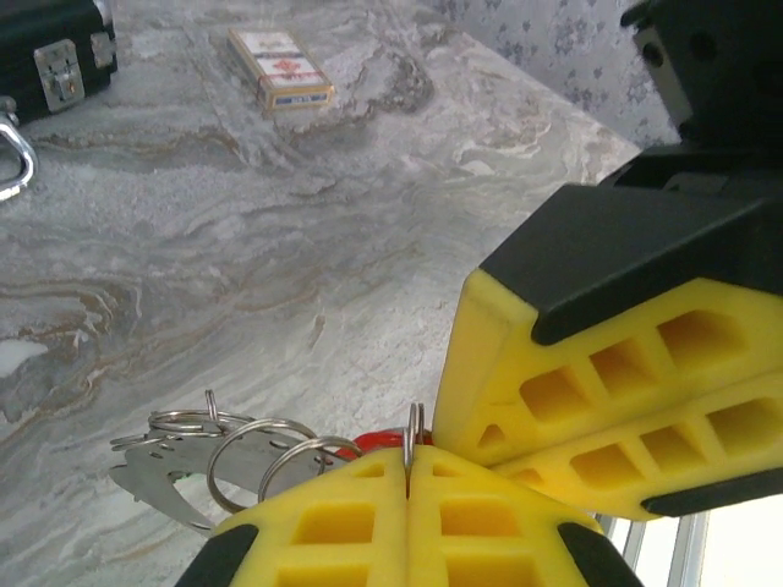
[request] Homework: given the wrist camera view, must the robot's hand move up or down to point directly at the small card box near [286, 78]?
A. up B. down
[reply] A. up
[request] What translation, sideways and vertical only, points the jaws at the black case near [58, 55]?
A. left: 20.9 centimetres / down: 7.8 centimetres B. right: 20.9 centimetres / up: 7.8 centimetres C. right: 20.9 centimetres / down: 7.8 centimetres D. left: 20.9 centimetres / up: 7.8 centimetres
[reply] D. left: 20.9 centimetres / up: 7.8 centimetres
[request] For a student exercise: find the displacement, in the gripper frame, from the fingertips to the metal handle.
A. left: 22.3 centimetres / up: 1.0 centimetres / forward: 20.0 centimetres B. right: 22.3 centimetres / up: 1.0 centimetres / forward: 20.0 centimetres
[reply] A. left: 22.3 centimetres / up: 1.0 centimetres / forward: 20.0 centimetres
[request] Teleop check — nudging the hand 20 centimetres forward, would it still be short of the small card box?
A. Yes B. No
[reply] A. Yes
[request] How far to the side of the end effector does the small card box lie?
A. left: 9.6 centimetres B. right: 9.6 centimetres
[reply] A. left: 9.6 centimetres
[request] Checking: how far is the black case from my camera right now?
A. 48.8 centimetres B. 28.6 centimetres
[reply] B. 28.6 centimetres
